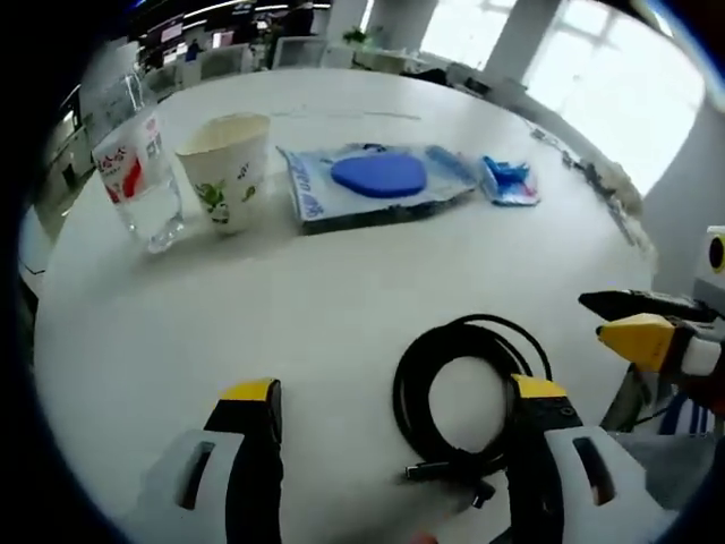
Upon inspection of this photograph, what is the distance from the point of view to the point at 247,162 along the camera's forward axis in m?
0.123

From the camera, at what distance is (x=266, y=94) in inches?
14.46

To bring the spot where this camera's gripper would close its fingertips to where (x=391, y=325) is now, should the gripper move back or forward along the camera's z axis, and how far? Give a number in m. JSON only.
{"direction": "forward", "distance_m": 0.032}

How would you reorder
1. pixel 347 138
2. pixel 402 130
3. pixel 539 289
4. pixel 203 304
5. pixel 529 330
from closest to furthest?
pixel 203 304 → pixel 529 330 → pixel 539 289 → pixel 347 138 → pixel 402 130

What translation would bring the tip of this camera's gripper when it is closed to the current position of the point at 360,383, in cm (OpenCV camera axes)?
(-1.2, 1.0, 0.7)

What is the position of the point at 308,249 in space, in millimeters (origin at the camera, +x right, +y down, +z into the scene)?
(-58, -22, 173)

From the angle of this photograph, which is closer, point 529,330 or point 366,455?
point 366,455

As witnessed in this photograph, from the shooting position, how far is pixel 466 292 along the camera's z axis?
0.186 metres

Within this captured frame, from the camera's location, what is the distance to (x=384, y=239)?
196 millimetres

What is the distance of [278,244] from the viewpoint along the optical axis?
17.0 cm

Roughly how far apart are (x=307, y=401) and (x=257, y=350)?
0.140 ft

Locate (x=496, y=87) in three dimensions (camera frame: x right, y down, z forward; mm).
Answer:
(1015, -1755, 1495)

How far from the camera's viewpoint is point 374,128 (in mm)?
323

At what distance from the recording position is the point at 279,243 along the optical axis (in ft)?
0.559

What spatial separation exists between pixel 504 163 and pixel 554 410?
0.416 m

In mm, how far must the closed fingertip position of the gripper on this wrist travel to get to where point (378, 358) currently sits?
19

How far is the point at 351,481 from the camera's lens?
0.320 ft

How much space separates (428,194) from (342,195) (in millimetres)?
86

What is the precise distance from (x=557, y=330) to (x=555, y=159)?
2.613ft

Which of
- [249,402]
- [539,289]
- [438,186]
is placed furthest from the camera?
[438,186]

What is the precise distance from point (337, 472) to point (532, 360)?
16.8 centimetres

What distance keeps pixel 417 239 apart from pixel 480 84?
8.726 ft

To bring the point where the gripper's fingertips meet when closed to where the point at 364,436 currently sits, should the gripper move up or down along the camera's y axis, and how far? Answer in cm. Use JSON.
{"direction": "down", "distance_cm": 3.8}

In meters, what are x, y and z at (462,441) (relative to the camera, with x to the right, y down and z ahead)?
(0.049, 0.102, 0.122)

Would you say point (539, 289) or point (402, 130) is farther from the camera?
point (402, 130)

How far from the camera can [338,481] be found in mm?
96

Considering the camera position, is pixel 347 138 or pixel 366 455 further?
pixel 347 138
